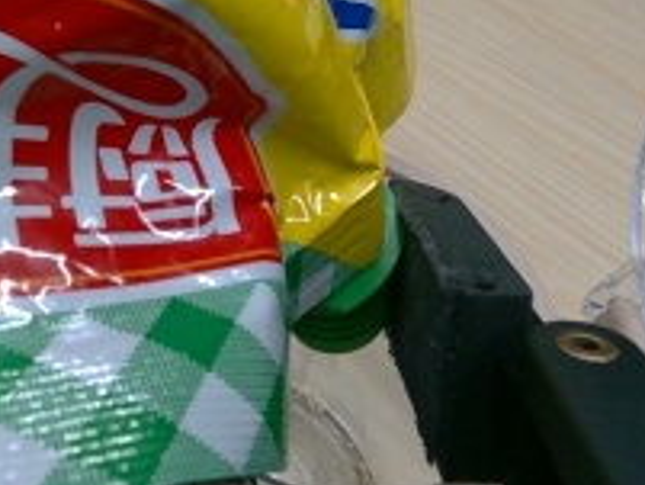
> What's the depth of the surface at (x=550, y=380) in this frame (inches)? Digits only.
2.8
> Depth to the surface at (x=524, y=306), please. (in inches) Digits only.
3.2
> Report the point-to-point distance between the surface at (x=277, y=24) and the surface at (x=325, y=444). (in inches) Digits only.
6.1
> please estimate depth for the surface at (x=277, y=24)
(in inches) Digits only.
2.7
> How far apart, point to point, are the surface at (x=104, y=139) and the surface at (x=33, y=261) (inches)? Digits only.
0.5
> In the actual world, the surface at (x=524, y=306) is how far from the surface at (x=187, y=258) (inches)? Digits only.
1.5
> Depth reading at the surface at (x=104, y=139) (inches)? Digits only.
2.5
